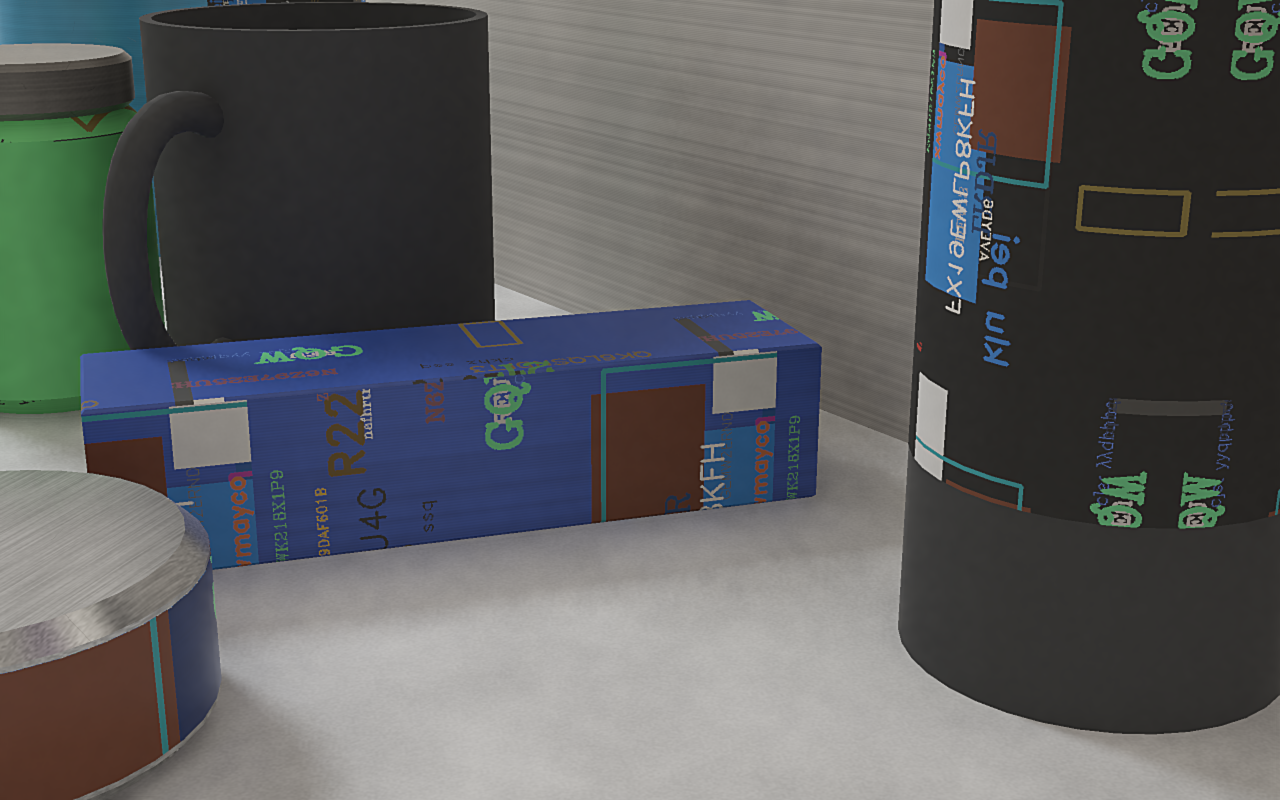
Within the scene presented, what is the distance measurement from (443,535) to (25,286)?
0.507 ft

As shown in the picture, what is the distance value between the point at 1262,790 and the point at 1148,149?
0.360 ft

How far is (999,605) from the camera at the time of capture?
29.4 cm

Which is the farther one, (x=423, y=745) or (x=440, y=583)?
(x=440, y=583)

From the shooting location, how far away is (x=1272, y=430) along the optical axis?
27.8 centimetres

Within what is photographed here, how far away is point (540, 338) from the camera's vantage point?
0.392 m

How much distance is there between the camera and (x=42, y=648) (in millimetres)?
252

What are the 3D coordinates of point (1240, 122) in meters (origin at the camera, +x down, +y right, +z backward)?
(-0.044, 0.096, -0.258)

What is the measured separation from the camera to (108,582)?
268 mm

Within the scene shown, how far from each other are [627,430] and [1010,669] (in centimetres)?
11.7

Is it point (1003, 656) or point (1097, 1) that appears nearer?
point (1097, 1)

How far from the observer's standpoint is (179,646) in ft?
0.901

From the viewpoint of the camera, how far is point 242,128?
0.399 meters

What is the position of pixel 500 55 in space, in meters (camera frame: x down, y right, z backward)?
(-0.122, -0.050, -0.576)

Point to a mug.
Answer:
(305, 173)

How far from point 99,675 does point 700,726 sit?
10.4 cm

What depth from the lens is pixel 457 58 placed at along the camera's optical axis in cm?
41.6

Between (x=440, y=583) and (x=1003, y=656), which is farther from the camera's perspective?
(x=440, y=583)
